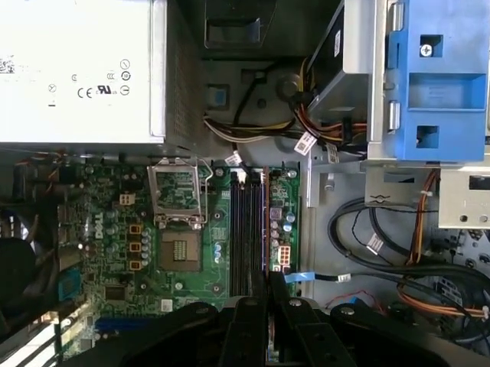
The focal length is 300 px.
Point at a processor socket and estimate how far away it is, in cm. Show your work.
Location: (180, 248)
Endpoints: (160, 250), (200, 251)
Span in the image = √((200 − 160)² + (251 − 250)²) = 40 px
True span ≈ 4.1 cm
Depth = focal length × true span ÷ span in the image = 300 × 4.1 ÷ 40 = 30.8 cm
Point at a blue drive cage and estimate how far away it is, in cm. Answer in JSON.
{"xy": [437, 76], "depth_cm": 14.5}
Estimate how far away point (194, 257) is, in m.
0.304
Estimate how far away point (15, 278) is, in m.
0.214
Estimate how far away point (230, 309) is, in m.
0.116
